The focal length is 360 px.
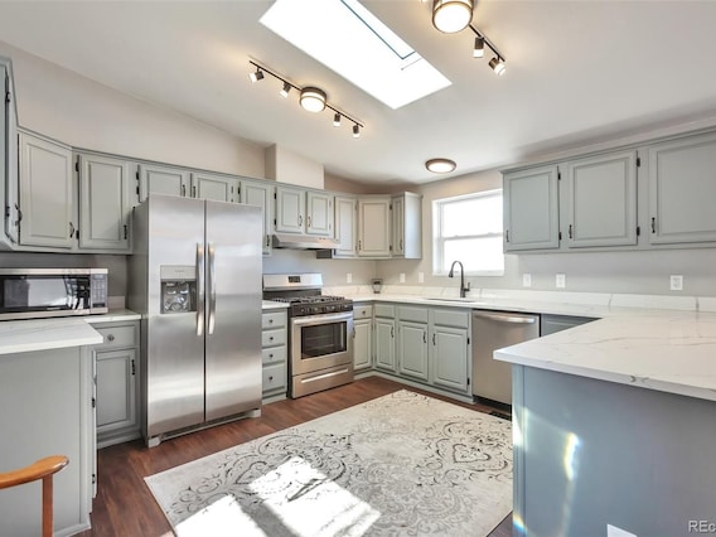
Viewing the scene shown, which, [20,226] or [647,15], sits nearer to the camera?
[647,15]

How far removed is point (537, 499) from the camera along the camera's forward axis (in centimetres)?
128

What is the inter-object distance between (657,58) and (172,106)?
3.84 metres

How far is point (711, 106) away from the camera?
2.46 m

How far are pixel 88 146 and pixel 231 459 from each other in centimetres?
279

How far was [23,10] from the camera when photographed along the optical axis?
8.03 feet

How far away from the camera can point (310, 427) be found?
2841 mm

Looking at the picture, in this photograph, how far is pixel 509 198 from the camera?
11.3 ft

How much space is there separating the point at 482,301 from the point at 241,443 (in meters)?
2.48

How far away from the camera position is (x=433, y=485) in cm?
204

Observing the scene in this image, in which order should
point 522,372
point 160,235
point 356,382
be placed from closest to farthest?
point 522,372
point 160,235
point 356,382

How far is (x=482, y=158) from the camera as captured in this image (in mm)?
3713

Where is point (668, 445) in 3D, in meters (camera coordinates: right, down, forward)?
(0.91, 0.52, 1.03)

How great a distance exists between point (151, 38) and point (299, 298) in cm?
257

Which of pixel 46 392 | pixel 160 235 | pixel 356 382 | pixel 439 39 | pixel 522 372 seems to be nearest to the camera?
pixel 522 372

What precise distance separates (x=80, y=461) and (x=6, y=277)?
1466mm

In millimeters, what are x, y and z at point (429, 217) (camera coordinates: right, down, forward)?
(917, -652, 4575)

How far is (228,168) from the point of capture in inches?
153

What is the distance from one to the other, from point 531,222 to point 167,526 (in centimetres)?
340

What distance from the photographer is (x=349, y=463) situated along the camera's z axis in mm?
2297

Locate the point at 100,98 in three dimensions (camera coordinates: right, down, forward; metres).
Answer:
(-2.22, -1.46, 3.17)

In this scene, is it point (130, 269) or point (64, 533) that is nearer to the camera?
point (64, 533)

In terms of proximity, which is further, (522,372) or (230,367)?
(230,367)
